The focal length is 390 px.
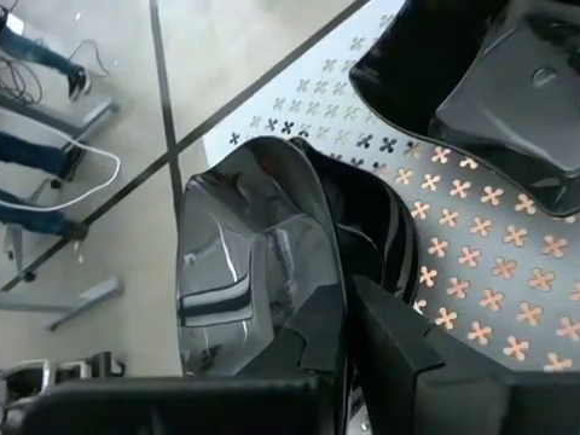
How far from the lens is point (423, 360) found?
6.0 cm

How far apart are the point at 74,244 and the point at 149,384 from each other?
2512mm

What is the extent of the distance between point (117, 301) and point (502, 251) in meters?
1.901

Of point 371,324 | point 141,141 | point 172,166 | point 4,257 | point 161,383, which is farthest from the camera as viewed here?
point 4,257

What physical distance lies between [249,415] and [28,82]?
3784mm

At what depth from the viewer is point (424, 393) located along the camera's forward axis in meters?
0.055

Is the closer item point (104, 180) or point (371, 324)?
point (371, 324)

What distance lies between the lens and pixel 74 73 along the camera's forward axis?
2.829m

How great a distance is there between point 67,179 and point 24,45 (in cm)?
91.7

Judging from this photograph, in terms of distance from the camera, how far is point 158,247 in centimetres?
177.6

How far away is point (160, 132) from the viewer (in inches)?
82.17

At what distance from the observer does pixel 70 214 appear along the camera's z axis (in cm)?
239.8

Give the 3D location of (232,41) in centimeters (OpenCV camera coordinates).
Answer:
(-27.9, -86.1, 193.0)

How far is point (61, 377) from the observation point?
1529mm

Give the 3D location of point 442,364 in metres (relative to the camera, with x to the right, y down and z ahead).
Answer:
(0.023, 0.023, 0.059)

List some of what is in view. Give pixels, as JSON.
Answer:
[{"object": "glossy black mini plate", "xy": [242, 272]}]

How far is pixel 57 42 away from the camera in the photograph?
3380mm

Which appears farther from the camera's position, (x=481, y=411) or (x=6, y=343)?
(x=6, y=343)
